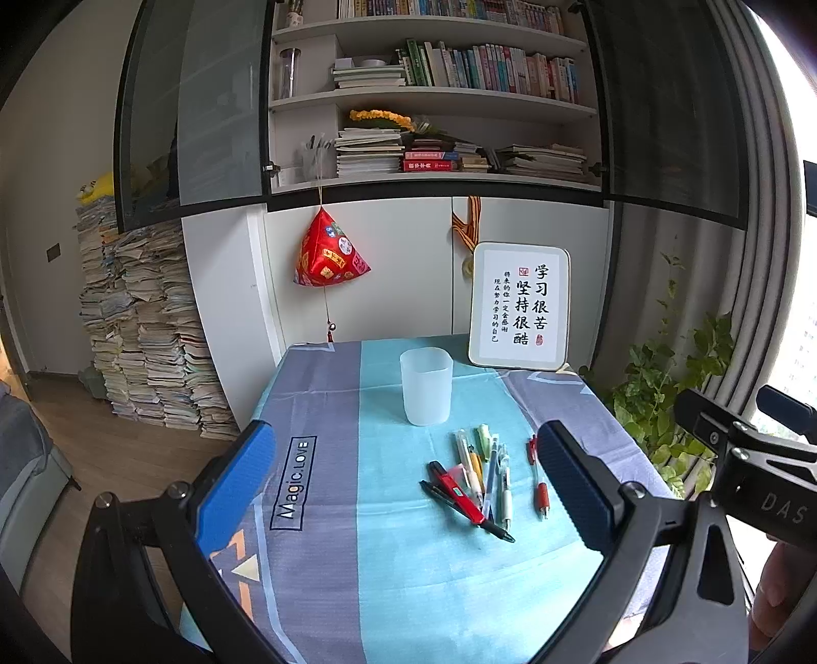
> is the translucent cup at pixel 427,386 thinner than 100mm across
Yes.
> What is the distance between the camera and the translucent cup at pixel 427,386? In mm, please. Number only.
411
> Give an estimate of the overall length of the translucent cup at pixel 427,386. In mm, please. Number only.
114
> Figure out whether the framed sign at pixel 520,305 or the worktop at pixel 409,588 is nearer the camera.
worktop
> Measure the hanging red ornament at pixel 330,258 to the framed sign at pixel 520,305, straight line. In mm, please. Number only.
428
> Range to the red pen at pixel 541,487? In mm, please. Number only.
315
